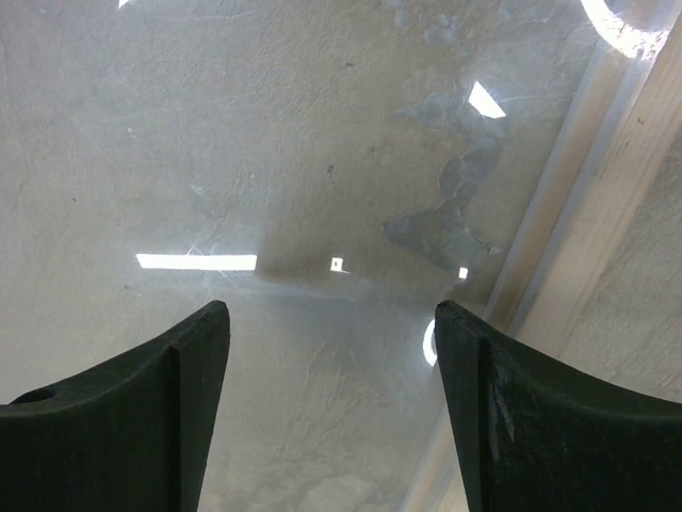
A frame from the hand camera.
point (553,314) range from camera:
0.154 m
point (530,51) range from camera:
0.124 m
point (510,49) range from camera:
0.124 m
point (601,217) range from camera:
0.138 m
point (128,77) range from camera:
0.142 m
